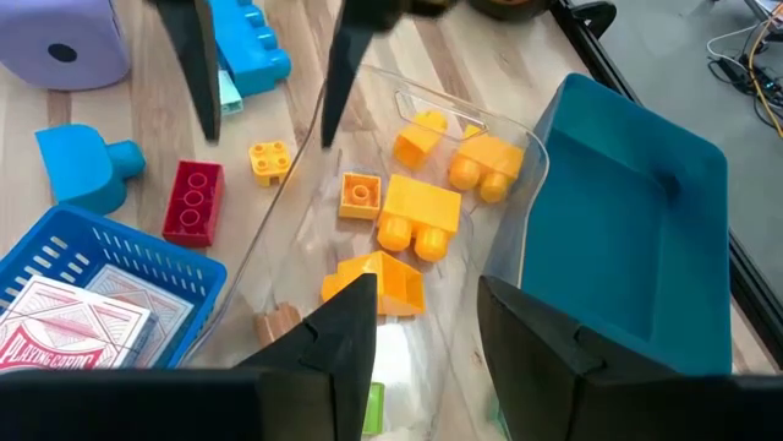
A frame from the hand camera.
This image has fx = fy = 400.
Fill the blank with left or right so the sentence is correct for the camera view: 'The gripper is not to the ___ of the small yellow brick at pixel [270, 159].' left
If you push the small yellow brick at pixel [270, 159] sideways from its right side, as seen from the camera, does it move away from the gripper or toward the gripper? away from the gripper
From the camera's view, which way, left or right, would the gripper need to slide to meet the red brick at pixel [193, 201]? left
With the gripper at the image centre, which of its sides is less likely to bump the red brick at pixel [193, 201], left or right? right
